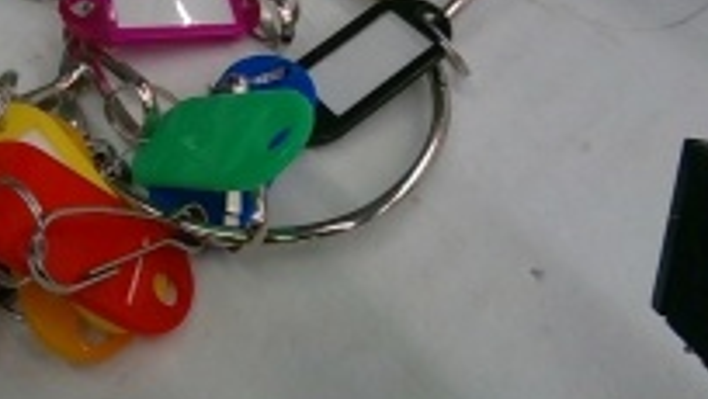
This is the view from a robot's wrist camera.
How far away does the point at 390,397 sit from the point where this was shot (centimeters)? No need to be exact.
About 14 cm.
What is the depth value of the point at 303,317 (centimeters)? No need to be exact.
About 14 cm.
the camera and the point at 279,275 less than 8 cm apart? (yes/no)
No.
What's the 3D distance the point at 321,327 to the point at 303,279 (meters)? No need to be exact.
About 0.01 m.
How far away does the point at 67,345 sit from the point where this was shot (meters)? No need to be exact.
About 0.12 m.
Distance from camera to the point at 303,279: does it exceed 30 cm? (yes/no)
No.
